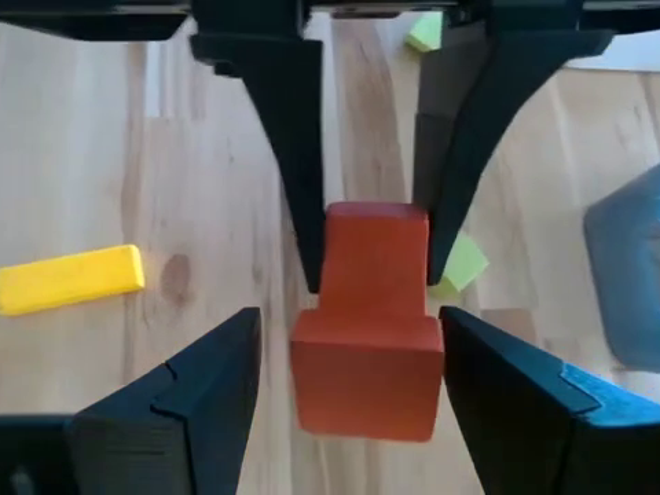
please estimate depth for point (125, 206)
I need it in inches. 11
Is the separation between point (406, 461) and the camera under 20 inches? yes
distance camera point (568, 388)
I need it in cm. 7
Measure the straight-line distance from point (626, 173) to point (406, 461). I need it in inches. 11
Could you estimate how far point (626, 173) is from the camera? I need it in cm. 36
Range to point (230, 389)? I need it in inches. 3
